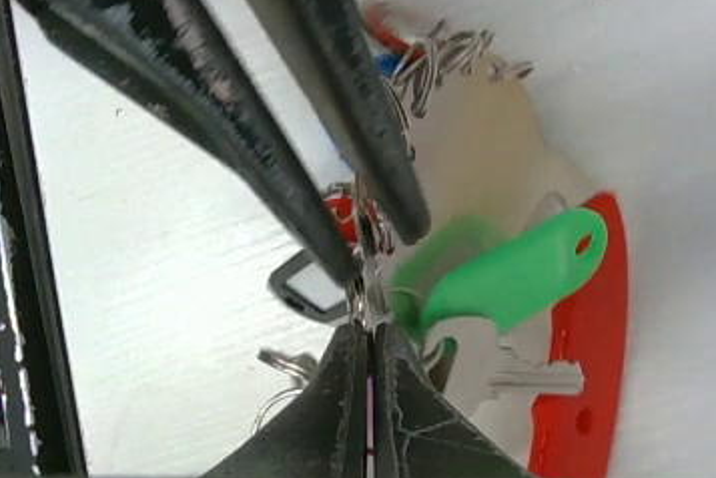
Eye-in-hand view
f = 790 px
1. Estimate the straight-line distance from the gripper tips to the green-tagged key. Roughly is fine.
about 0.05 metres
